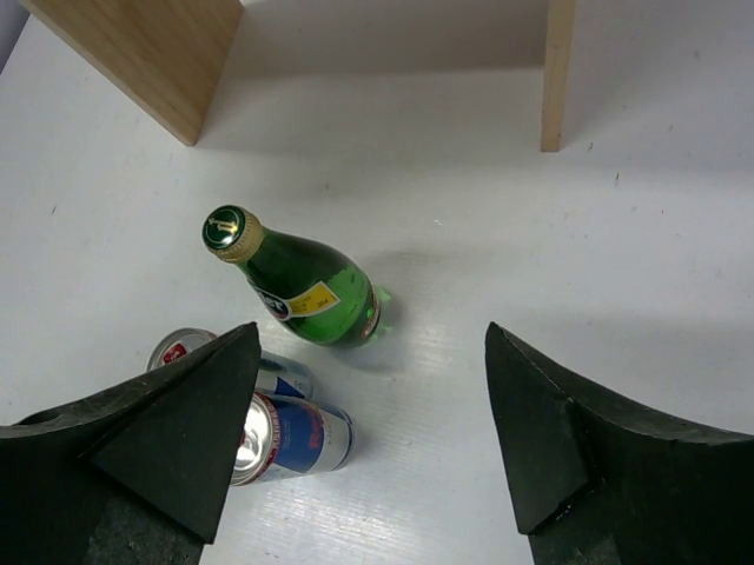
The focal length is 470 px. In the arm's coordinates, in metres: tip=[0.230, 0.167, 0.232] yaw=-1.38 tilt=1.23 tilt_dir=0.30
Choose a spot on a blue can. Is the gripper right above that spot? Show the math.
Blue can: at (295, 438)
Going straight down, the gripper lands at: (471, 398)
Error right in the picture ≈ -0.088 m
Error up in the picture ≈ -0.030 m
Picture right, in the arm's axes = (cos(yaw), sin(yaw)) = (cos(-1.38), sin(-1.38)) = (0.190, -0.982)
Picture up, in the arm's axes = (-sin(yaw), cos(yaw)) = (0.982, 0.190)
Move = error right · picture right + error up · picture up = -0.088 · (0.190, -0.982) + (-0.030) · (0.982, 0.190) = (-0.046, 0.081) m
New position = tip + move = (0.230, 0.167) + (-0.046, 0.081) = (0.184, 0.248) m
Distance to move = √((-0.046)² + 0.081²) = 0.093 m
Lined up (within 0.02 m)? 0.093 ≥ 0.02, so no
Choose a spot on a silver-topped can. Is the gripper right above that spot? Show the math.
Silver-topped can: at (280, 376)
Going straight down, the gripper lands at: (471, 398)
Error right in the picture ≈ -0.127 m
Error up in the picture ≈ 0.013 m
Picture right, in the arm's axes = (cos(yaw), sin(yaw)) = (cos(-1.38), sin(-1.38)) = (0.190, -0.982)
Picture up, in the arm's axes = (-sin(yaw), cos(yaw)) = (0.982, 0.190)
Move = error right · picture right + error up · picture up = -0.127 · (0.190, -0.982) + 0.013 · (0.982, 0.190) = (-0.011, 0.127) m
New position = tip + move = (0.230, 0.167) + (-0.011, 0.127) = (0.219, 0.294) m
Distance to move = √((-0.011)² + 0.127²) = 0.127 m
Lined up (within 0.02 m)? 0.127 ≥ 0.02, so no
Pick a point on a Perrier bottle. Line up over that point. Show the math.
Perrier bottle: at (308, 283)
Going straight down, the gripper lands at: (471, 398)
Error right in the picture ≈ -0.076 m
Error up in the picture ≈ 0.059 m
Picture right, in the arm's axes = (cos(yaw), sin(yaw)) = (cos(-1.38), sin(-1.38)) = (0.190, -0.982)
Picture up, in the arm's axes = (-sin(yaw), cos(yaw)) = (0.982, 0.190)
Move = error right · picture right + error up · picture up = -0.076 · (0.190, -0.982) + 0.059 · (0.982, 0.190) = (0.043, 0.086) m
New position = tip + move = (0.230, 0.167) + (0.043, 0.086) = (0.273, 0.253) m
Distance to move = √(0.043² + 0.086²) = 0.096 m
Lined up to begin with (within 0.02 m)? 0.096 ≥ 0.02, so no
